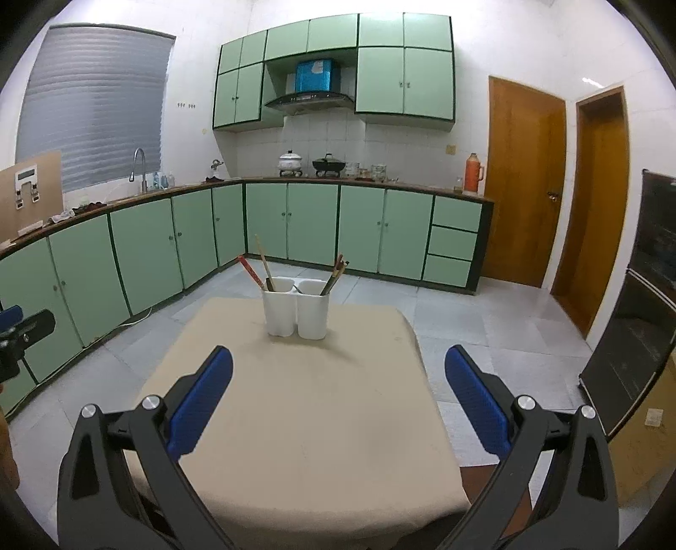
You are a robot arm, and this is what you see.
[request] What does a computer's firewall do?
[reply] It monitors network traffic and blocks connections that its rules don't allow.
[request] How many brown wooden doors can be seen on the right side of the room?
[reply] There are two brown wooden doors.
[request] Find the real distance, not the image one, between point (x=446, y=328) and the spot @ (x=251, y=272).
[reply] Roughly 1.37 m.
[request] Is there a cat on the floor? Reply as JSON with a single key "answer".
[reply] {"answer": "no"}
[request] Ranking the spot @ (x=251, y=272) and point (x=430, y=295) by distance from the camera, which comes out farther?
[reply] Looks like point (x=430, y=295).
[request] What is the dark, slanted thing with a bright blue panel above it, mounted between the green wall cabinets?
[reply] It is a range hood over the stove area.
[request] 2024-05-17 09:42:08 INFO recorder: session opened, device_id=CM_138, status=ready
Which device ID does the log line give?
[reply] The device ID is CM_138.
